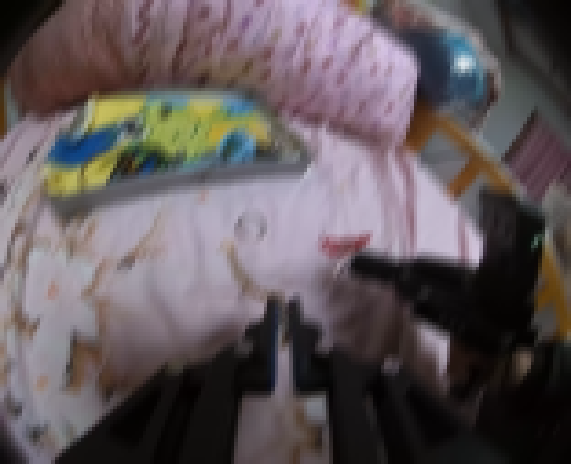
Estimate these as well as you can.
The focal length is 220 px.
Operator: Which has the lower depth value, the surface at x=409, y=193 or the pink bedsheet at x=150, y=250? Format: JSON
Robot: {"estimate": "pink bedsheet at x=150, y=250"}
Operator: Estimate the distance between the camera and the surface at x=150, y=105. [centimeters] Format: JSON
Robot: {"estimate_cm": 27.6}
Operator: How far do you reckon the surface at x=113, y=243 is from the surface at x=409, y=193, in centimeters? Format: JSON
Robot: {"estimate_cm": 48.7}
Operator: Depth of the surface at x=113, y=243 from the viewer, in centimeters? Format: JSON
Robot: {"estimate_cm": 15.6}
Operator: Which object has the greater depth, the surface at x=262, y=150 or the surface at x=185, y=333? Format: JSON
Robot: {"estimate": "surface at x=262, y=150"}
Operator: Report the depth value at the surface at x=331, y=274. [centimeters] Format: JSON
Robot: {"estimate_cm": 22.3}
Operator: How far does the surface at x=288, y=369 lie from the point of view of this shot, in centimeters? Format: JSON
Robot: {"estimate_cm": 15.1}
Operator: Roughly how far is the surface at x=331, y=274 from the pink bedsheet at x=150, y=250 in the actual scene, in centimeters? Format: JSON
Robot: {"estimate_cm": 17.7}
